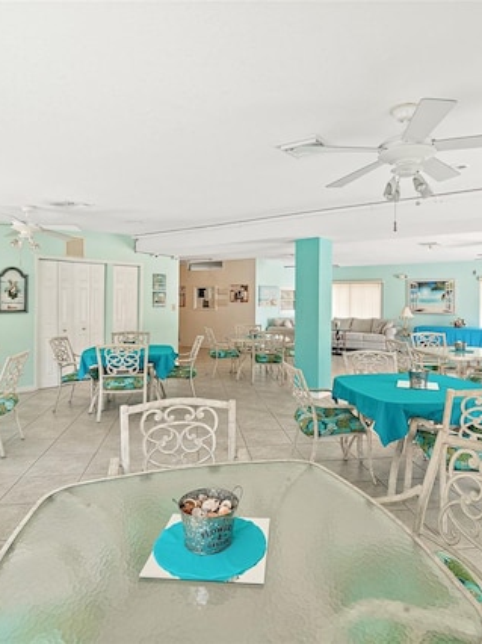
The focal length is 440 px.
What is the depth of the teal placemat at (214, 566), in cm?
110.1
